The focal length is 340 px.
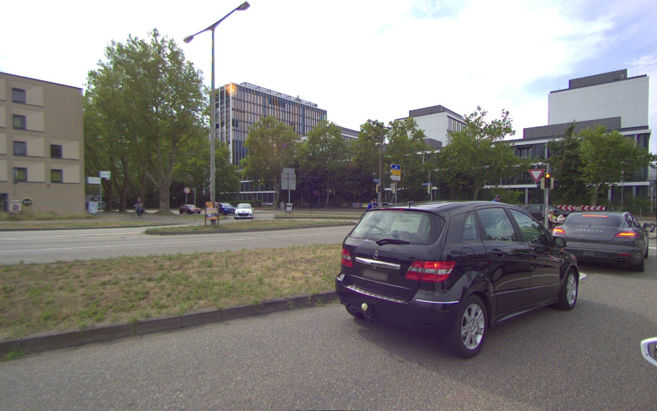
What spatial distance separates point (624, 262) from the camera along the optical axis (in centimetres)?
829

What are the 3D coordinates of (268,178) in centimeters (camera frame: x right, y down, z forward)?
(-1248, -556, 6719)

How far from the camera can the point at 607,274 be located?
297 inches

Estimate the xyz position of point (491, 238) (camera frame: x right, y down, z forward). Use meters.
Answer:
(1.89, 0.35, 3.98)

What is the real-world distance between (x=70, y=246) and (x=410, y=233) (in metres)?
9.25

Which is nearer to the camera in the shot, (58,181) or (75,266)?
(75,266)

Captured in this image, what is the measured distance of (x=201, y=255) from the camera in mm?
6977

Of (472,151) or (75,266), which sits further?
(472,151)

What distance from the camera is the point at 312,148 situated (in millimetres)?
57652

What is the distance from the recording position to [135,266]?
19.3 ft

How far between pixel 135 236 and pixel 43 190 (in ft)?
120

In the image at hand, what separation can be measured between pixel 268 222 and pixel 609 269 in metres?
15.5

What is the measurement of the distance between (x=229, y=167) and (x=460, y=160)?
2059 inches

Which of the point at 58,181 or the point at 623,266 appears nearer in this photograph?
the point at 623,266

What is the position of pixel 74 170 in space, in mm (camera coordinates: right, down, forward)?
(-30941, -4342, 40704)

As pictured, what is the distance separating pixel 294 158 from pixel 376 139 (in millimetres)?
18315

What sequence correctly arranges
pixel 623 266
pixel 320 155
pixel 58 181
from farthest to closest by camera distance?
pixel 320 155, pixel 58 181, pixel 623 266

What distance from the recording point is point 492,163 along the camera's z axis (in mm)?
40776

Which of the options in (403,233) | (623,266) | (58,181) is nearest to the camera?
(403,233)

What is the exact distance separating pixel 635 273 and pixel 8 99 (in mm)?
52019

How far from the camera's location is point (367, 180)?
5255cm

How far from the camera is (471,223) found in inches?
146

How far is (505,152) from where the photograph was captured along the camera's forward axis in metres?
38.5
